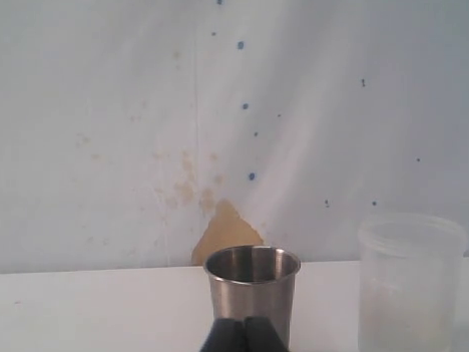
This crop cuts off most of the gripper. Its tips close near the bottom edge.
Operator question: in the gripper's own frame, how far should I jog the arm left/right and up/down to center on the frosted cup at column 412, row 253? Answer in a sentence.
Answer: Move the gripper 153 millimeters right and 111 millimeters down.
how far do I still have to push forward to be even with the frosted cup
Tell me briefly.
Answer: Looks like 290 millimeters.
